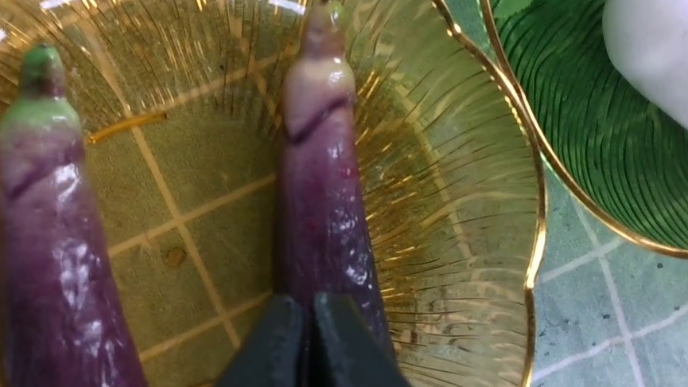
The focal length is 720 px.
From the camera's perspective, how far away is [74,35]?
0.225 m

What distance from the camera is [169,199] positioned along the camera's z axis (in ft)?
0.822

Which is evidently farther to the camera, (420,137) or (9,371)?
(420,137)

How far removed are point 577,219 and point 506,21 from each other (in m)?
0.084

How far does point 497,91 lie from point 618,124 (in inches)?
3.00

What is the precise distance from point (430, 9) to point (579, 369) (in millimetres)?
161

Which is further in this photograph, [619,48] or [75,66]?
[619,48]

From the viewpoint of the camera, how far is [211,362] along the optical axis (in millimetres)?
261

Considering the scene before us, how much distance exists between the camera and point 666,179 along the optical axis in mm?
293

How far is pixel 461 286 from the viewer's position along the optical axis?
26.6 cm

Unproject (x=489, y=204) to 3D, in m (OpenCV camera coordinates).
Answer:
(0.051, 0.004, 0.256)

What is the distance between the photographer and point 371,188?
0.266 meters

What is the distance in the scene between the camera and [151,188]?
0.248m

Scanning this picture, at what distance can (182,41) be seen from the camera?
9.42 inches

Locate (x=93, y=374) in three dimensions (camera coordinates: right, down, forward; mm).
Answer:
(-73, 52, 206)

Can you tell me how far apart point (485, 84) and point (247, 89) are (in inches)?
3.19

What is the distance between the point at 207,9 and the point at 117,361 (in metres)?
0.115

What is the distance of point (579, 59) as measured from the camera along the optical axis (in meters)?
0.278

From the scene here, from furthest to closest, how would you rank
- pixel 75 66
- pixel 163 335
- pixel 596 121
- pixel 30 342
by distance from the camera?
pixel 596 121, pixel 163 335, pixel 75 66, pixel 30 342

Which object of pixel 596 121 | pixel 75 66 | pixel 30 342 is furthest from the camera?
pixel 596 121

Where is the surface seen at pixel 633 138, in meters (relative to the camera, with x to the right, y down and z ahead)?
(0.112, -0.021, 0.289)
